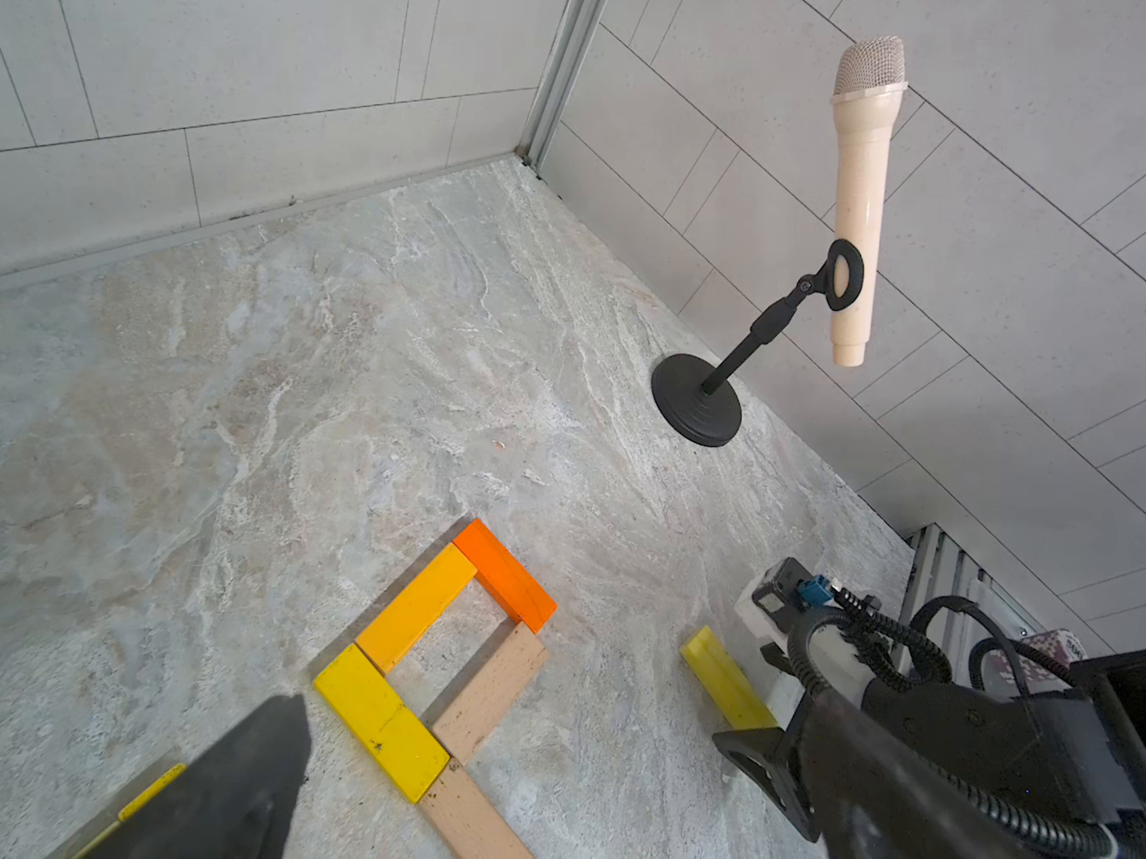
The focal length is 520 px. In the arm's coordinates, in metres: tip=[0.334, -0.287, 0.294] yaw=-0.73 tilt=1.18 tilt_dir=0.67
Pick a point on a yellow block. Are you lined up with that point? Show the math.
Yellow block: pixel (366, 700)
Going straight down, the gripper lands at: (369, 814)
Offset right in the picture: about -0.014 m
Offset up in the picture: about 0.052 m
Picture right, in the arm's axes = (cos(yaw), sin(yaw)) = (cos(-0.73), sin(-0.73)) = (0.745, -0.667)
Picture up, in the arm's axes = (-sin(yaw), cos(yaw)) = (0.667, 0.745)
Move = offset right * picture right + offset up * picture up = -0.014 * (0.745, -0.667) + 0.052 * (0.667, 0.745) = (0.024, 0.048) m
Target = tip + move = (0.334, -0.287) + (0.024, 0.048) = (0.358, -0.239) m
Distance to move = sqrt(0.024^2 + 0.048^2) = 0.054 m
Lined up (within 0.02 m)? 0.054 >= 0.02, so no
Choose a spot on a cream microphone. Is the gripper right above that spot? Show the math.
Cream microphone: pixel (871, 69)
Going straight down, the gripper lands at: (369, 814)
Offset right in the picture: about 0.223 m
Offset up in the picture: about 0.386 m
Picture right, in the arm's axes = (cos(yaw), sin(yaw)) = (cos(-0.73), sin(-0.73)) = (0.745, -0.667)
Picture up, in the arm's axes = (-sin(yaw), cos(yaw)) = (0.667, 0.745)
Move = offset right * picture right + offset up * picture up = 0.223 * (0.745, -0.667) + 0.386 * (0.667, 0.745) = (0.424, 0.139) m
Target = tip + move = (0.334, -0.287) + (0.424, 0.139) = (0.758, -0.148) m
Distance to move = sqrt(0.424^2 + 0.139^2) = 0.446 m
Lined up (within 0.02 m)? 0.446 >= 0.02, so no
